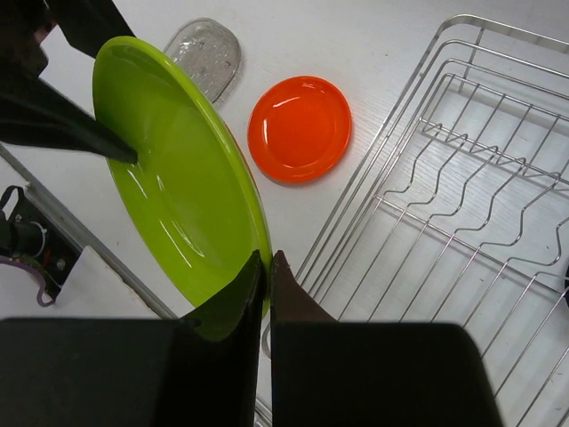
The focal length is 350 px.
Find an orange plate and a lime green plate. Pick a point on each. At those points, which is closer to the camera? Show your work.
Orange plate: at (300, 120), depth ≈ 49.4 cm
Lime green plate: at (190, 196), depth ≈ 20.4 cm
Depths: 20.4 < 49.4
Answer: lime green plate
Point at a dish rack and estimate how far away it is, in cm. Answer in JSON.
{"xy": [445, 229], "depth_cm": 42.0}
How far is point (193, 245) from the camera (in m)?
0.222
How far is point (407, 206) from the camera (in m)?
0.436
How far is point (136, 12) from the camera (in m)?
0.631
